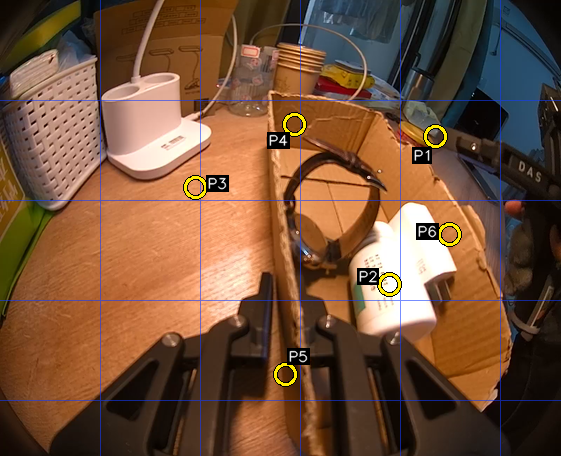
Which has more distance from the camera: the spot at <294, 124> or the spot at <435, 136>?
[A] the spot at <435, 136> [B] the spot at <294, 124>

A

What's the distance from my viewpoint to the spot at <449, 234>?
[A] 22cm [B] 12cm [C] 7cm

B

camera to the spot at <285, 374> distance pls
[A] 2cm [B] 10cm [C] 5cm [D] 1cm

B

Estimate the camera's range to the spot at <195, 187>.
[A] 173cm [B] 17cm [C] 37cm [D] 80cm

B

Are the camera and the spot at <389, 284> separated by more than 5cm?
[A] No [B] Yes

B

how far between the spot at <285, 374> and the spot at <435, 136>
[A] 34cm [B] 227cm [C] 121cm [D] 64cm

D

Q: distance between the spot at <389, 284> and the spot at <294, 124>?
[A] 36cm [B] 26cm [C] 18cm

C

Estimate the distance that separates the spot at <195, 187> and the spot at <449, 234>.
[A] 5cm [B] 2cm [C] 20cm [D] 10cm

C

